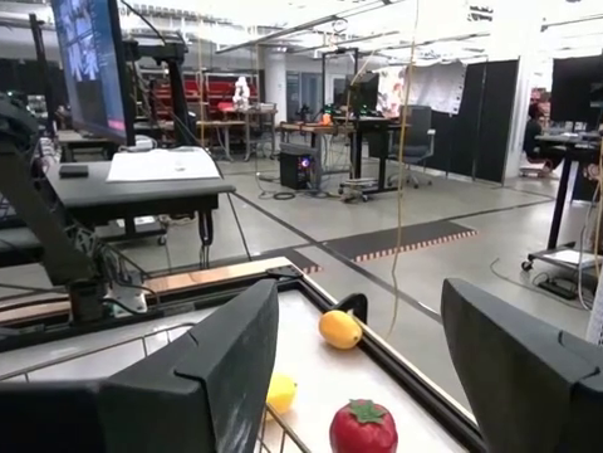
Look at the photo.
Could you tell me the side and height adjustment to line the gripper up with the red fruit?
right: 0.029 m, down: 0.266 m

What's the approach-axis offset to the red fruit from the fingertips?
approx. 0.213 m

